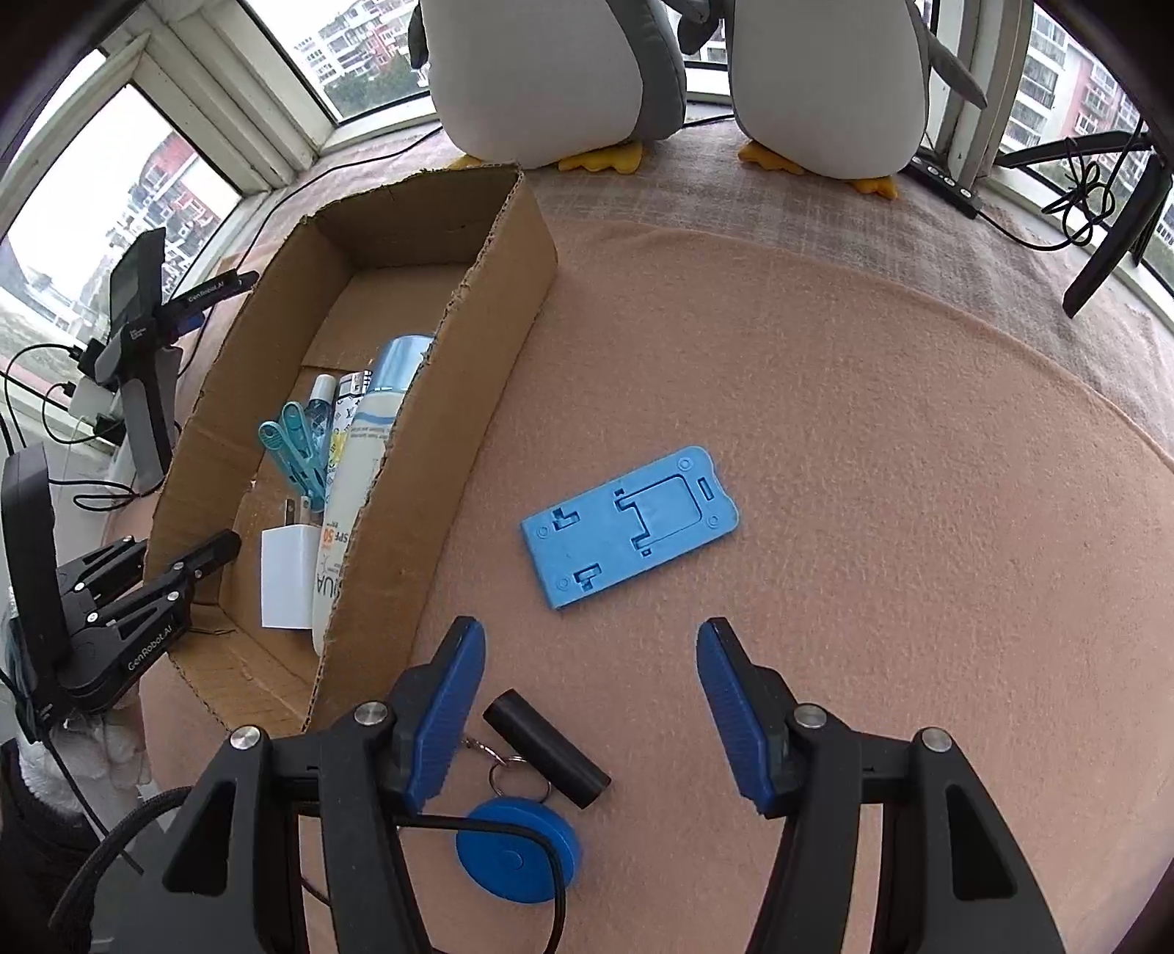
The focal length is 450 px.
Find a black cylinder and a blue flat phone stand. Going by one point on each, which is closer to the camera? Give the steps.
Black cylinder: at (547, 749), depth: about 14.7 cm
Blue flat phone stand: at (632, 525), depth: about 16.8 cm
Comparison: 14.7 < 16.8
Closer to the camera: black cylinder
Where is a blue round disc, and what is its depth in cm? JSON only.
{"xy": [518, 848], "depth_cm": 13.6}
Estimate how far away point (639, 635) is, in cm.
16.3
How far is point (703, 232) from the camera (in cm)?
20.1
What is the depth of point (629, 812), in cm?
14.6
